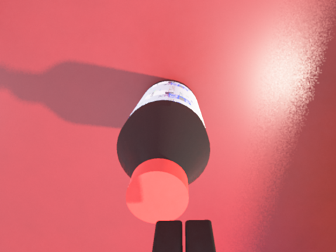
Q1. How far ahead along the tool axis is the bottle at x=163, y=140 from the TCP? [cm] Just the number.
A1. 5.8

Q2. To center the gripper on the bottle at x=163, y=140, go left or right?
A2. left

